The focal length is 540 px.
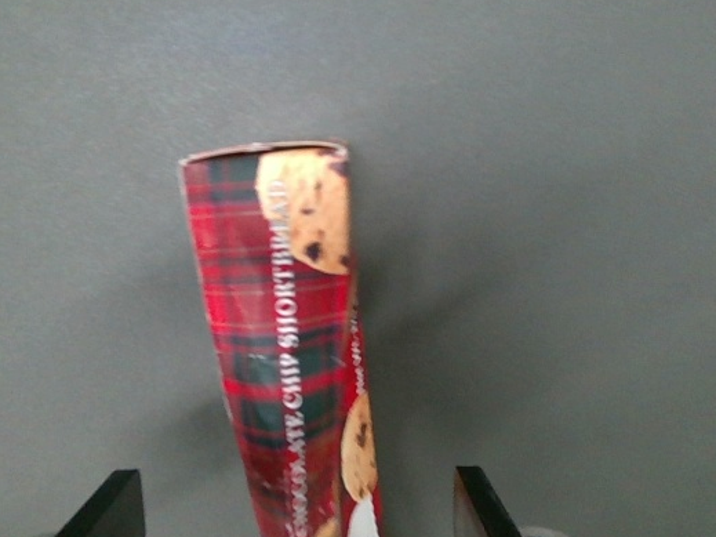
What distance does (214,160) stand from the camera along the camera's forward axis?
0.137 metres

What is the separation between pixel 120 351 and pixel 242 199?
12.4 cm

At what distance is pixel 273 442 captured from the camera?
151mm

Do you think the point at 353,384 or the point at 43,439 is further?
the point at 43,439

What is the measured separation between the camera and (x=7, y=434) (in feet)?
0.730

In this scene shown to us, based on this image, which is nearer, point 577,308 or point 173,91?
point 173,91

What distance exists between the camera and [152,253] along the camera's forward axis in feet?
0.705

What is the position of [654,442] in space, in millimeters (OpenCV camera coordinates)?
(143, 84, 259)

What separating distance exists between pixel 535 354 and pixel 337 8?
0.545 feet

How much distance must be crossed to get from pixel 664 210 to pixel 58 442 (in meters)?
0.282

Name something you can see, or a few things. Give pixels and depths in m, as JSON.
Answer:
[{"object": "red cookie box", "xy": [289, 376], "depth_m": 0.146}]

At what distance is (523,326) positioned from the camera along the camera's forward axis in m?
0.239

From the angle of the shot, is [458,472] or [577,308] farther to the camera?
[577,308]

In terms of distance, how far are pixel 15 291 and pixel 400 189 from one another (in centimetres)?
16.3

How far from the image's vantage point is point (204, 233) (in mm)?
145

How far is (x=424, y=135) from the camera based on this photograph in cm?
21.8

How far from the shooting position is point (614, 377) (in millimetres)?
249

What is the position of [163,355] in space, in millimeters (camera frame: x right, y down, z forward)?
(-83, 37, 224)
